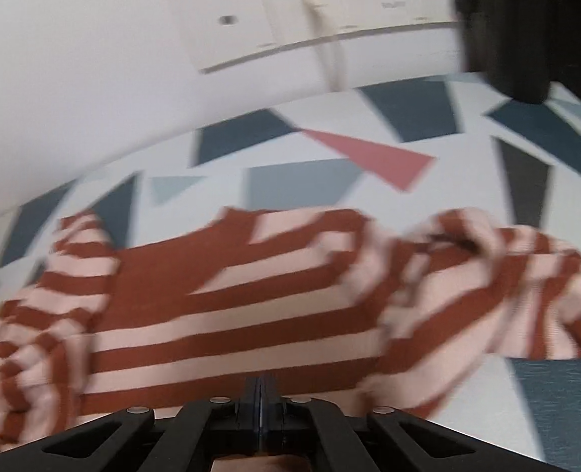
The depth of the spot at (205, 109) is 398 mm.
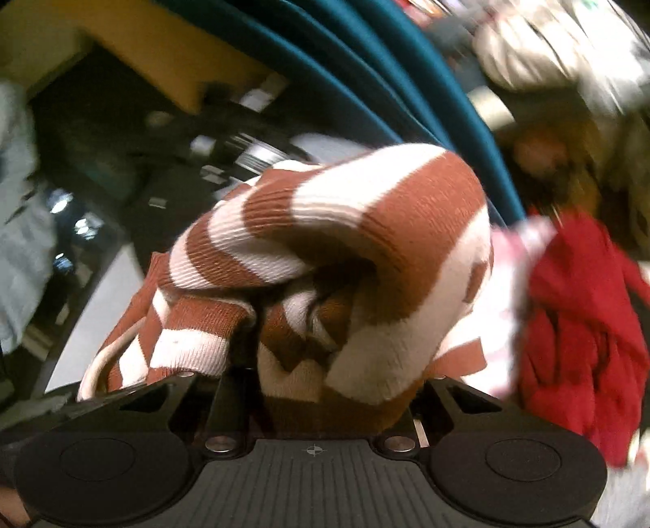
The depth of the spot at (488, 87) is 373 mm.
